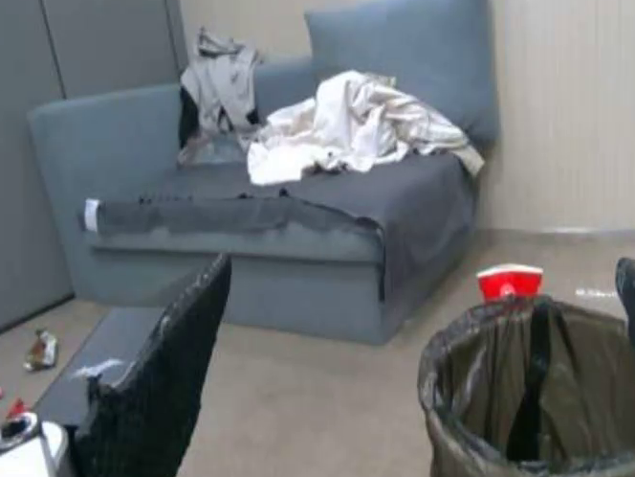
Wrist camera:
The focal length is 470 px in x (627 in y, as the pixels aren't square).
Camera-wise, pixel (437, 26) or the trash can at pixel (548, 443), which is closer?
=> The trash can at pixel (548, 443), it seems.
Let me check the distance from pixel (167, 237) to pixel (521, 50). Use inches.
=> They're about 46.9 inches apart.
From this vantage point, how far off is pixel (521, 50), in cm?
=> Maybe 148.0 centimetres.
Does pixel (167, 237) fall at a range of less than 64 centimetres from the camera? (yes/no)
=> No
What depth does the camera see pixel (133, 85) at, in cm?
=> Maybe 205.7 centimetres.
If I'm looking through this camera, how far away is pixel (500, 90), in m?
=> 1.536 metres from the camera.
